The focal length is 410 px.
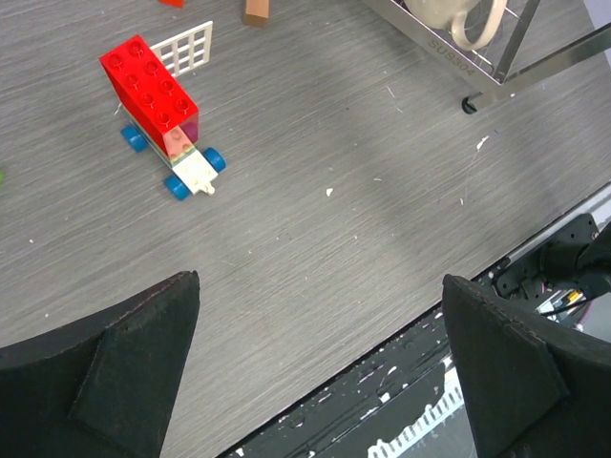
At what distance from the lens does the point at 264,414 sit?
18.10 inches

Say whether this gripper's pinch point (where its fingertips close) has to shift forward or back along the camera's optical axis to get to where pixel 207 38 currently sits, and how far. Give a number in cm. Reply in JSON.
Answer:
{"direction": "forward", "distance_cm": 19.0}

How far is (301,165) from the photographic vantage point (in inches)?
18.98

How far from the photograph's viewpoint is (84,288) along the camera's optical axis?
418 millimetres

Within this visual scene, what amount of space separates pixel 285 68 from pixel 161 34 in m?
0.137

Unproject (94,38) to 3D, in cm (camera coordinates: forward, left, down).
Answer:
(43.0, 21.4, -19.5)

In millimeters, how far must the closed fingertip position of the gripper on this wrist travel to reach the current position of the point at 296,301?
332

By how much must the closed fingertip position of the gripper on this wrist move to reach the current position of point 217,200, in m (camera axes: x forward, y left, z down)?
(0.307, 0.101, -0.049)

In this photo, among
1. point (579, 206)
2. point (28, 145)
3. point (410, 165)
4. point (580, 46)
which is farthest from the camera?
point (579, 206)

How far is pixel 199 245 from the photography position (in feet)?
1.474

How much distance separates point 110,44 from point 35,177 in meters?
0.155

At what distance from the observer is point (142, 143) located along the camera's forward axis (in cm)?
42.2

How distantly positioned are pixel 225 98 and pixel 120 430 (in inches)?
16.41

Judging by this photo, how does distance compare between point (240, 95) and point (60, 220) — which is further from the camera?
point (240, 95)

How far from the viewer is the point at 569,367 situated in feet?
0.227

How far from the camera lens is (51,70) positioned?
418 millimetres

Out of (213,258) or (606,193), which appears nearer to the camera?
(213,258)

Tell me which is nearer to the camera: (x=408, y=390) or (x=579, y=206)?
(x=408, y=390)

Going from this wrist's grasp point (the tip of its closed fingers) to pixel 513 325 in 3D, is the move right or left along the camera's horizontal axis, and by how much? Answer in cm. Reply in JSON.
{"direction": "right", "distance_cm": 4.2}

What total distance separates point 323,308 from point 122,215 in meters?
0.239

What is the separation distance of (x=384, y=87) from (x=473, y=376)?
1.510ft

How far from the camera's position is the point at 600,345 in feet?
0.261

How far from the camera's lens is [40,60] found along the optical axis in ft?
1.366

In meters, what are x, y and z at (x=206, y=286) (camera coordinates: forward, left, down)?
(0.449, 0.106, 0.062)

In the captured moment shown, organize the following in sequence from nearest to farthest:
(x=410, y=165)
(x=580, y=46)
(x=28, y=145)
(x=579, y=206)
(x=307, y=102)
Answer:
(x=580, y=46) < (x=28, y=145) < (x=307, y=102) < (x=410, y=165) < (x=579, y=206)

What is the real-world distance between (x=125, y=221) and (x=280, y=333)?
0.203 meters

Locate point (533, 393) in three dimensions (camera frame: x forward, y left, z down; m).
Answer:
(0.082, -0.047, 0.034)
